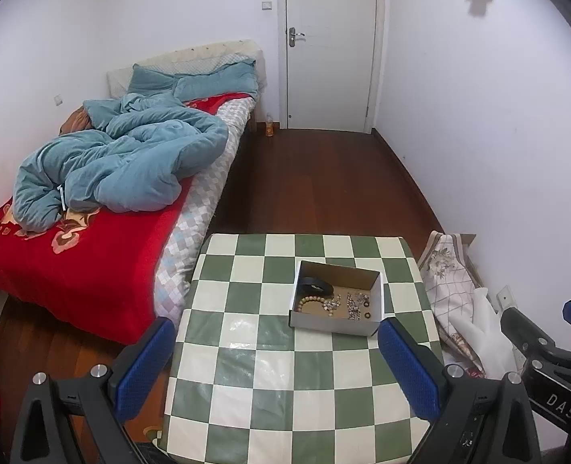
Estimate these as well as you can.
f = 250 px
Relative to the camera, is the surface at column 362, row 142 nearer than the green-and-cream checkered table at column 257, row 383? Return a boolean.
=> false
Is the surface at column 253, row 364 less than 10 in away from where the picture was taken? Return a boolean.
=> false
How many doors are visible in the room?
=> There is one door visible in the room.
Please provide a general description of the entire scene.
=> The photo shows a bedroom with white walls, a dark reddish-brown floor and an unmade bed with red and blue bedding on the left. In the foreground, a surface with a checkered pattern holds a container of small items, including beads. Black gripper parts with blue pads are visible along the lower edge of the view.
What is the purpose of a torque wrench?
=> A torque wrench is used to tighten a fastener to a specified torque.
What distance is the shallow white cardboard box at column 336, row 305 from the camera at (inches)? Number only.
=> 20.1
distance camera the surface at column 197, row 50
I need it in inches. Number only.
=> 65.3
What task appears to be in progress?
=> Possibly handling or sorting small items.
